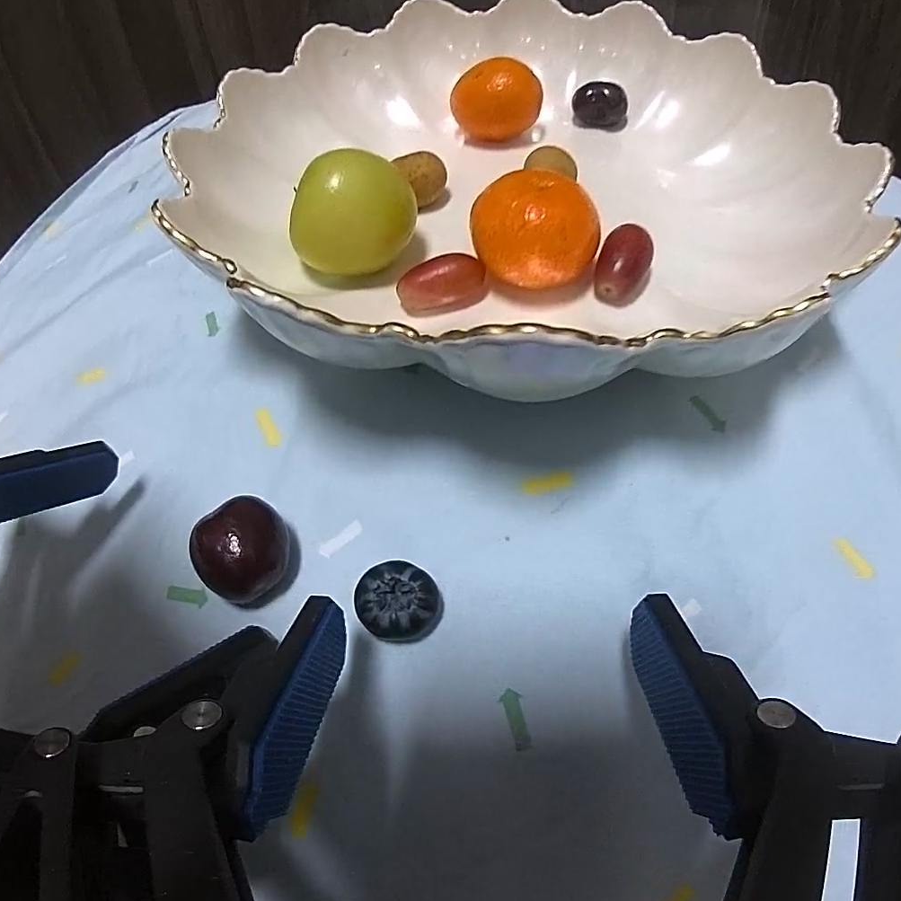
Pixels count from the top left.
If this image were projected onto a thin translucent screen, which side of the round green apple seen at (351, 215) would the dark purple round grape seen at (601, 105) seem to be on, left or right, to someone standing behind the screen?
left
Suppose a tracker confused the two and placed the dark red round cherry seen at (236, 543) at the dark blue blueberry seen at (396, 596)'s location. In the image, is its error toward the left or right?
right
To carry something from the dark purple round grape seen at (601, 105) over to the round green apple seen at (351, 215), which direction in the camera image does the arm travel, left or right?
left
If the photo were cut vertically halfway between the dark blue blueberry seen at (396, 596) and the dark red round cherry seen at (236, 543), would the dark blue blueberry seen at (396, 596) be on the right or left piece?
right
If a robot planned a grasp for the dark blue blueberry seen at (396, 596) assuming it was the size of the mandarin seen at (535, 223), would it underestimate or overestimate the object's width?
overestimate
